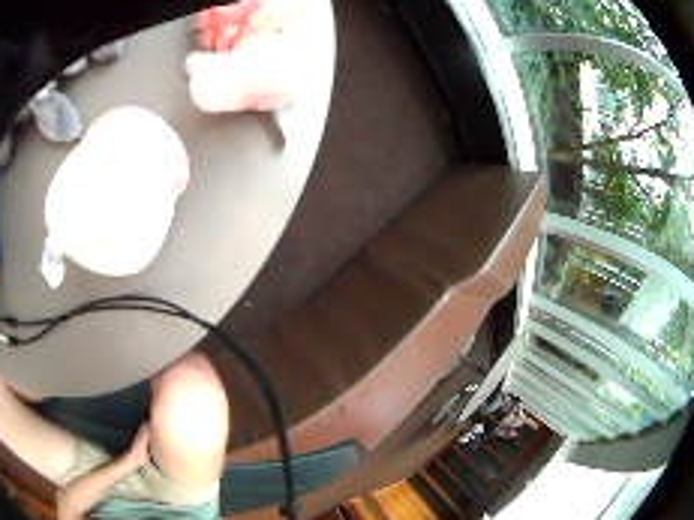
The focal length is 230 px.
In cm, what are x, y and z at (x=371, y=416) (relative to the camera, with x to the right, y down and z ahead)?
(9.2, 50.7, 65.6)

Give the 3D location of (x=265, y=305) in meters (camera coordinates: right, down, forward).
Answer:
(-0.292, 0.168, 0.789)

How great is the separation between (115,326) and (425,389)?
942 mm

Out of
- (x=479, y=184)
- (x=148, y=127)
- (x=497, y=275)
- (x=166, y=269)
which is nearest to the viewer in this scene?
(x=148, y=127)

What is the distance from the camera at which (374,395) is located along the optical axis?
60.4cm

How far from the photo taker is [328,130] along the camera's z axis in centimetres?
70.5

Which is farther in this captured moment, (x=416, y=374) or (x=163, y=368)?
(x=416, y=374)

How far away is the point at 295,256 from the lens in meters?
0.789

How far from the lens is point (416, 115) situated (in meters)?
0.864

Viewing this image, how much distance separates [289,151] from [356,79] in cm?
71.4

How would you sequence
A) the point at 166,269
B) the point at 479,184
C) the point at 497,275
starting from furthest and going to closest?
the point at 479,184 > the point at 497,275 > the point at 166,269

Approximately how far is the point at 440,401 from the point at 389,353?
9.581ft

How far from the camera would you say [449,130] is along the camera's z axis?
0.986m

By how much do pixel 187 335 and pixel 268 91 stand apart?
0.950 ft

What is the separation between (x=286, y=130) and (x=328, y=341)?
60.1 cm

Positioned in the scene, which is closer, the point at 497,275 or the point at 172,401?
the point at 172,401

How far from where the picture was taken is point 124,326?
0.185 meters

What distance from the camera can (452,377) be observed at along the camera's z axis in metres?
2.566

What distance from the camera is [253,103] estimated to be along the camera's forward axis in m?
0.164

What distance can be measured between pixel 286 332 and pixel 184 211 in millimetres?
654

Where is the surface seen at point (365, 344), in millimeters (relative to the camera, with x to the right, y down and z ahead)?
(54, 236, 622)

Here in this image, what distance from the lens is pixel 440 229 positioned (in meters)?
0.791

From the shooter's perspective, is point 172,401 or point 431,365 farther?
point 431,365
